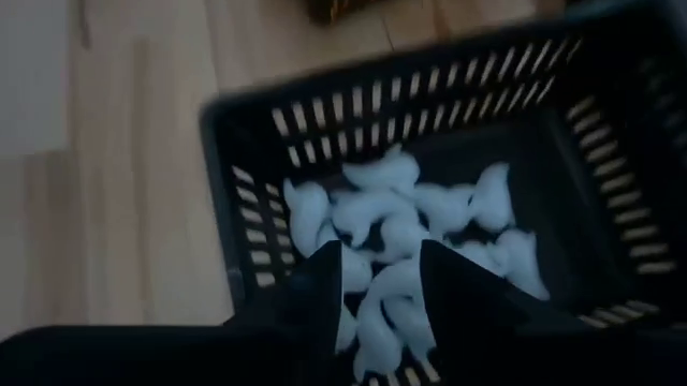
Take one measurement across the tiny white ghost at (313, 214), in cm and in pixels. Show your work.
Real size ≈ 1.5 cm
Edges: (290, 219), (329, 212)
Size in the image = √((329 − 290)² + (219 − 212)²) = 40 px
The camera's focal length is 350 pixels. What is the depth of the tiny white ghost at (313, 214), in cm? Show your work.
Distance = focal length × real size / size in the image = 350 × 1.5 / 40 = 13.1 cm
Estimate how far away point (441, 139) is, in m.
0.16
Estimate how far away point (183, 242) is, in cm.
15.0
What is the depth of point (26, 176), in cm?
15.8
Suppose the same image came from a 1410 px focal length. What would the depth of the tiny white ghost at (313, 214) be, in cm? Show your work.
Distance = focal length × real size / size in the image = 1410 × 1.5 / 40 = 52.9 cm
